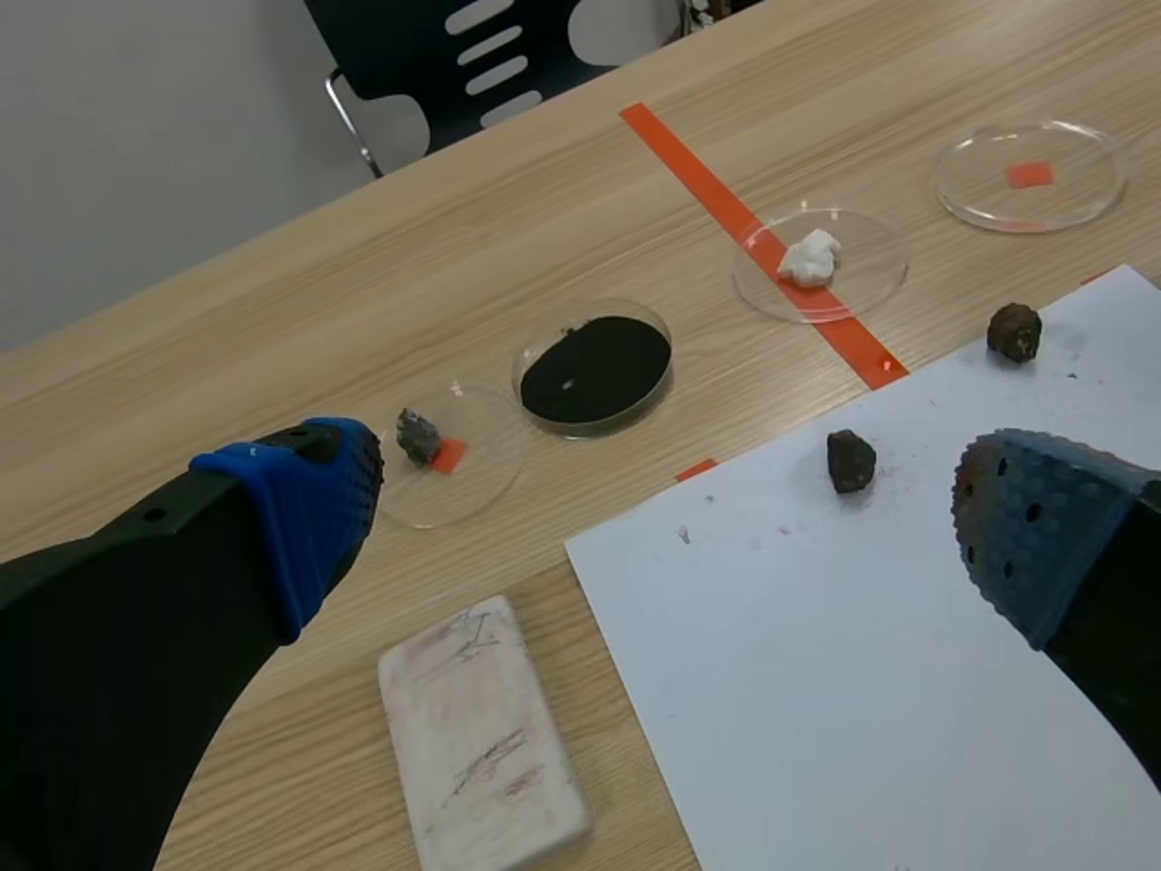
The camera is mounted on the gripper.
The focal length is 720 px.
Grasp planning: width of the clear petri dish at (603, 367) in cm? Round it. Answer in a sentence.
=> I'd estimate 9 cm.
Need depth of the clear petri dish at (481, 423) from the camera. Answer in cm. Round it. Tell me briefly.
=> Depth: 39 cm.
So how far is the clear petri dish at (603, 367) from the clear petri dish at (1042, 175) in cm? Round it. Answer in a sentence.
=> It's about 27 cm.
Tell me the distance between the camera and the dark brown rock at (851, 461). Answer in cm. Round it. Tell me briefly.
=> Roughly 30 cm from the viewpoint.
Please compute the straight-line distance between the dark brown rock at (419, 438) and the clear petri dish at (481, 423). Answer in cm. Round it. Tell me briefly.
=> Around 3 cm, point to point.
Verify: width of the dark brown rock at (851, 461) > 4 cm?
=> no
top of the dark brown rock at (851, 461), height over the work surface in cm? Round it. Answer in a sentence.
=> It reaches 2 cm.
